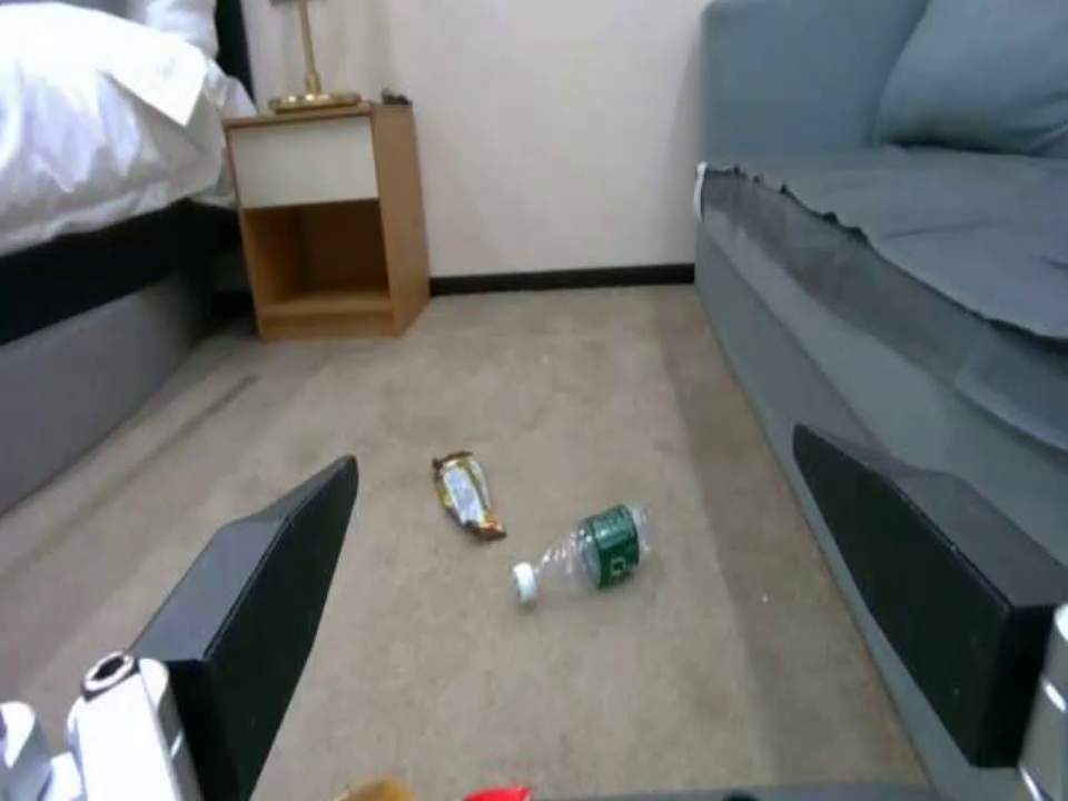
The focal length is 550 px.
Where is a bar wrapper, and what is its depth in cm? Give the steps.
Position in the image: (467, 494)
Opposite edges: (444, 507), (489, 490)
Size in pixels = √((489 - 444)² + (507 - 490)²) = 48 px
Actual size ≈ 6.9 cm
Depth = focal length × actual size / size in pixels = 550 × 6.9 / 48 = 79.1 cm
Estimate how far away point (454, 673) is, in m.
0.57
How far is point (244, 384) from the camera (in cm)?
126.6
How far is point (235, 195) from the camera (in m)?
1.40
